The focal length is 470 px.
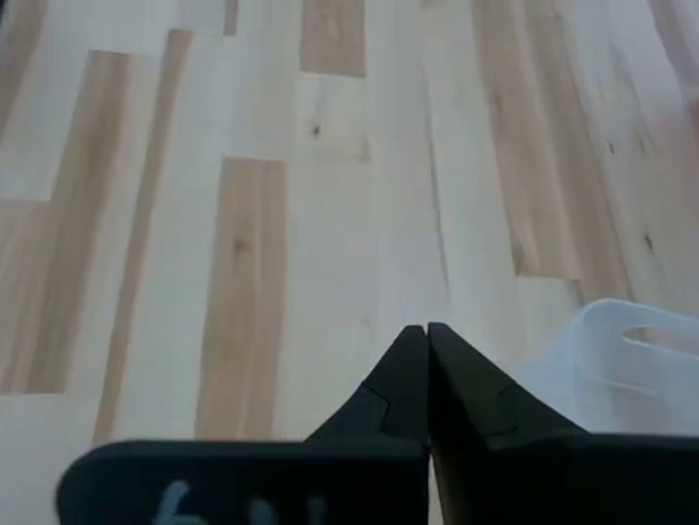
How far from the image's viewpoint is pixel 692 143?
1.153 feet

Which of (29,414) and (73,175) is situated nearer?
(29,414)

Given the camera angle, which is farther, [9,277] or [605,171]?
[605,171]

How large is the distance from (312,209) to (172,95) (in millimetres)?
119

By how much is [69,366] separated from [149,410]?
4.5cm

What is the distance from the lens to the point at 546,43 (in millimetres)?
377

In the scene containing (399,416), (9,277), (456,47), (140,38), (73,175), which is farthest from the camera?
(456,47)

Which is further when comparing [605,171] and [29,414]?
[605,171]

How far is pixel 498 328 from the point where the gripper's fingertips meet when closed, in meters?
0.176

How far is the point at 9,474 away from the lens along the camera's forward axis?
0.704 ft

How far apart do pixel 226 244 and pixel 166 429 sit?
0.330ft

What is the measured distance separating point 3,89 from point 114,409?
208mm

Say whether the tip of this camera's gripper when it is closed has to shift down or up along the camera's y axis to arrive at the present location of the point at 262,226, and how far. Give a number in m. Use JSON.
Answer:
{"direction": "up", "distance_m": 0.040}

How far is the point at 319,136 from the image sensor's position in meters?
0.310

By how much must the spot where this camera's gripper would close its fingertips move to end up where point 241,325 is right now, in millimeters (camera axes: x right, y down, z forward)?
(-74, 14, 145)

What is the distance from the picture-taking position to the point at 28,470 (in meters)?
0.216

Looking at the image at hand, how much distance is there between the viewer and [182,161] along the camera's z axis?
29.0cm

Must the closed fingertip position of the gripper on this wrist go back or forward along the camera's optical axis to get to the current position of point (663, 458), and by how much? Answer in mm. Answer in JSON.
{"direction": "back", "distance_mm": 75}

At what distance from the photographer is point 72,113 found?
29.4 centimetres

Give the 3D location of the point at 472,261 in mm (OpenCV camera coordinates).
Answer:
(75, 0, 286)

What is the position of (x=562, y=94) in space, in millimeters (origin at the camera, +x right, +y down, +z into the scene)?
(164, -129, 355)

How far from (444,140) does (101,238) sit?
21.9 cm

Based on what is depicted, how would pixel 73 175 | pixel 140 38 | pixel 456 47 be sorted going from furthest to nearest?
pixel 456 47 > pixel 140 38 > pixel 73 175

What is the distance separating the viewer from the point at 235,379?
242 mm

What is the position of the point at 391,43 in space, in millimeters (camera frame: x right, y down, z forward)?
(31, -163, 353)

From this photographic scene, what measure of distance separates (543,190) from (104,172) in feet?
0.902

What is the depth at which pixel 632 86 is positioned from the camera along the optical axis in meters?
0.369
